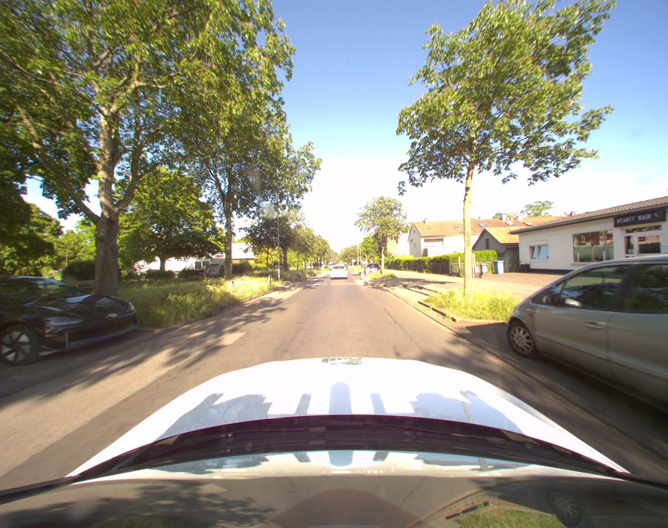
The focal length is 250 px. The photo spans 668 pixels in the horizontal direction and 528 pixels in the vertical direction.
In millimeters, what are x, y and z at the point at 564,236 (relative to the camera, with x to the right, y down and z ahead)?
(14751, -1678, 16310)

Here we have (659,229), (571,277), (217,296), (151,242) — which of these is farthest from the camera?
(151,242)

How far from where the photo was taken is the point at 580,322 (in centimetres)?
292

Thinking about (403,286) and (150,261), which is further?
(150,261)

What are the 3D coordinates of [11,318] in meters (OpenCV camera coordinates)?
(-5.62, 0.95, 4.30)

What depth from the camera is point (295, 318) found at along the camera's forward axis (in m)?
7.28

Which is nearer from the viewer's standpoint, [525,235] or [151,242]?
[525,235]

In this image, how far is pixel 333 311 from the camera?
26.4 ft

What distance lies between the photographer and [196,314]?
25.1 ft

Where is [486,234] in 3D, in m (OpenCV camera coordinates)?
(14.85, -2.79, 25.15)

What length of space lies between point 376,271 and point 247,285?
1549 centimetres

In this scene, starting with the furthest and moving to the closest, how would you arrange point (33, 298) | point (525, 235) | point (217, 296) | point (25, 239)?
point (525, 235) → point (25, 239) → point (217, 296) → point (33, 298)

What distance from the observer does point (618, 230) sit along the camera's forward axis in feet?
43.0

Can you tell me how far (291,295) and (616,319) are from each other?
11.4m

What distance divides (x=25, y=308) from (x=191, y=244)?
24.1 meters

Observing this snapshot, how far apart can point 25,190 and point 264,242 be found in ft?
48.3

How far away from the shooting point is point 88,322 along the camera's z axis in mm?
4740

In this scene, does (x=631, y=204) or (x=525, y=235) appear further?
(x=525, y=235)

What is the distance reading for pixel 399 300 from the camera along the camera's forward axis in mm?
10309

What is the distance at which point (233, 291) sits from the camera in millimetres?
11188

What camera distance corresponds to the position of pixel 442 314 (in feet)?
23.6

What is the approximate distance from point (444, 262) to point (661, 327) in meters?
22.7

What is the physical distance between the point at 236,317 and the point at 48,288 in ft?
13.1
